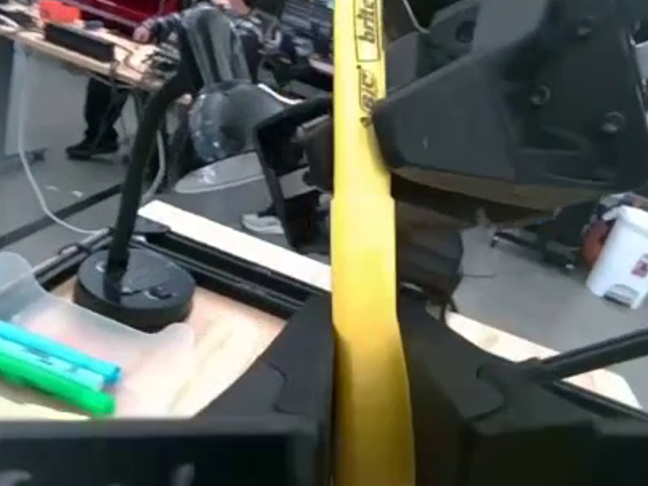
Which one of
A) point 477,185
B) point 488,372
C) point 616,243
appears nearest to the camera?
point 488,372

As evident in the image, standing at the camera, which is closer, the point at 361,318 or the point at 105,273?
the point at 361,318

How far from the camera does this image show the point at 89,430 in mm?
36

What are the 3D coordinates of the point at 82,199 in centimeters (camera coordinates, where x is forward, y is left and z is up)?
(262.1, 123.6, 22.2)

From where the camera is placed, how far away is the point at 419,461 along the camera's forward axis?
80 millimetres

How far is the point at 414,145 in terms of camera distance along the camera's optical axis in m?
0.095

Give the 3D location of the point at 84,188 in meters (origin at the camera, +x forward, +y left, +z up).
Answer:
(2.734, 1.281, 0.292)

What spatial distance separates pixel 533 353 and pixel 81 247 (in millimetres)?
616

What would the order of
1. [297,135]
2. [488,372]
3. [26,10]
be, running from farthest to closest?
[26,10] > [297,135] > [488,372]

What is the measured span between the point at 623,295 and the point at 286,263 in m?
3.652

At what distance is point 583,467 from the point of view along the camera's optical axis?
40 mm

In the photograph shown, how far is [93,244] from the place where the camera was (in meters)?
0.611

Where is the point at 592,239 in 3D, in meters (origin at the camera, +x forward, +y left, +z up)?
(3.887, -1.998, 0.025)

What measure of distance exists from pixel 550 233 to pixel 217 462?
4.333 metres

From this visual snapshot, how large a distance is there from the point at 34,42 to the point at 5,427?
231.5 centimetres

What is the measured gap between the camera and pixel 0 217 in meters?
2.252

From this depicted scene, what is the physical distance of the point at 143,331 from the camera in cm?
53.2

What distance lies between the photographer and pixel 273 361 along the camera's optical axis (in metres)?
0.075

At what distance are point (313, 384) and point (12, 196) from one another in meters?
2.815

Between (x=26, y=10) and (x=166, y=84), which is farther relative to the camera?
(x=26, y=10)

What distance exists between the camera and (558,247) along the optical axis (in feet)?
13.131

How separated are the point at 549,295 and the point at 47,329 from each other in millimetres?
3375

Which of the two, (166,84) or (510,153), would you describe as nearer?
(510,153)
